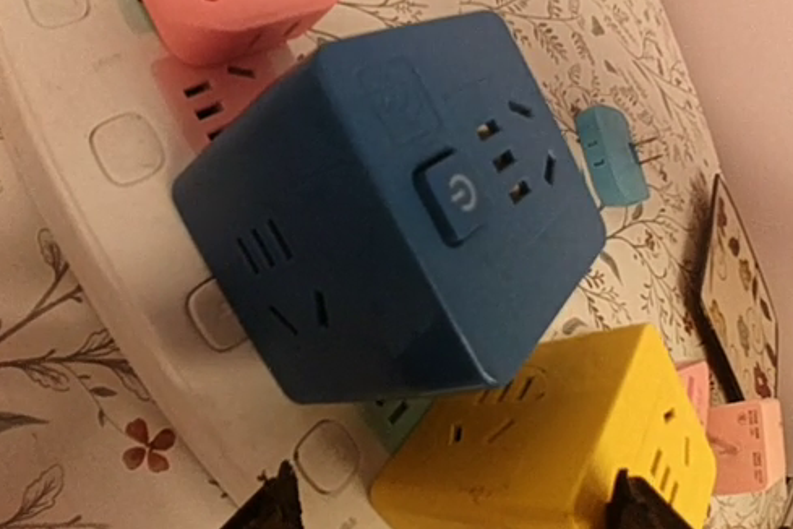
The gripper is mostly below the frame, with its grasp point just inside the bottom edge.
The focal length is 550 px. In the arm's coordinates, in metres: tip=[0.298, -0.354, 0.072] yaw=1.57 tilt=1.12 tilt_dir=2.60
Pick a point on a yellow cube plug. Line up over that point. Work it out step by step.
Yellow cube plug: at (555, 469)
Spot straight below the gripper: (337, 495)
Offset right in the picture: about 0.015 m
Offset up in the picture: about 0.006 m
Picture right, in the arm's axes = (cos(yaw), sin(yaw)) = (cos(1.57), sin(1.57)) = (0.001, 1.000)
Picture up, in the arm's axes = (-sin(yaw), cos(yaw)) = (-1.000, 0.001)
Move = offset right * picture right + offset up * picture up = 0.015 * (0.001, 1.000) + 0.006 * (-1.000, 0.001) = (-0.006, 0.015) m
Goal = tip + move = (0.298, -0.354) + (-0.006, 0.015) = (0.292, -0.339) m
Length of the move = sqrt((-0.006)^2 + 0.015^2) = 0.016 m
Lined up to begin with (within 0.02 m)? 0.016 < 0.02, so yes
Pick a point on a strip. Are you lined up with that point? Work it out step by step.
Strip: at (36, 122)
Spot straight below the gripper: (337, 495)
Offset right in the picture: about -0.084 m
Offset up in the picture: about 0.064 m
Picture right, in the arm's axes = (cos(yaw), sin(yaw)) = (cos(1.57), sin(1.57)) = (0.001, 1.000)
Picture up, in the arm's axes = (-sin(yaw), cos(yaw)) = (-1.000, 0.001)
Move = offset right * picture right + offset up * picture up = -0.084 * (0.001, 1.000) + 0.064 * (-1.000, 0.001) = (-0.064, -0.084) m
Goal = tip + move = (0.298, -0.354) + (-0.064, -0.084) = (0.234, -0.438) m
Length of the move = sqrt((-0.064)^2 + (-0.084)^2) = 0.106 m
Lined up (within 0.02 m)? 0.106 >= 0.02, so no
